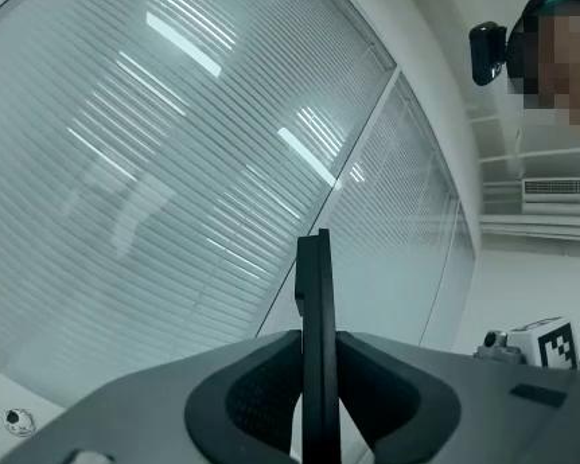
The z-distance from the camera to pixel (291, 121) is 0.503 metres.
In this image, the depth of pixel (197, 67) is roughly 0.361 metres.
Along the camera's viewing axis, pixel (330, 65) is 0.564 metres out.
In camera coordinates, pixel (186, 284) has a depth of 0.394 metres.
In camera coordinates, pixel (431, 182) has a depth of 0.948 metres.
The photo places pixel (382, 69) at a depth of 0.726 metres.
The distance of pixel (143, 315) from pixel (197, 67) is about 0.527 metres.
